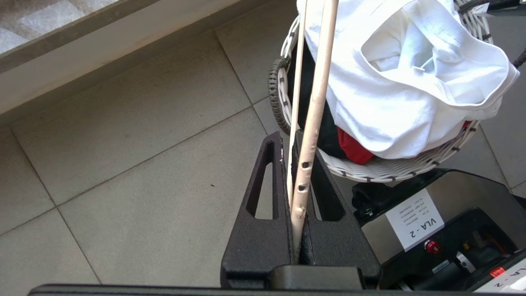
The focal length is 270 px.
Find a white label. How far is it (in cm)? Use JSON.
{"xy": [413, 217], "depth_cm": 56.5}
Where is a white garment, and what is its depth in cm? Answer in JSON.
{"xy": [421, 79], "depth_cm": 37.7}
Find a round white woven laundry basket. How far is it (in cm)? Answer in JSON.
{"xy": [382, 171], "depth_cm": 48.9}
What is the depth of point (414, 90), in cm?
38.2
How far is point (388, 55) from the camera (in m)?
0.411
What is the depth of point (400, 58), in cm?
40.2
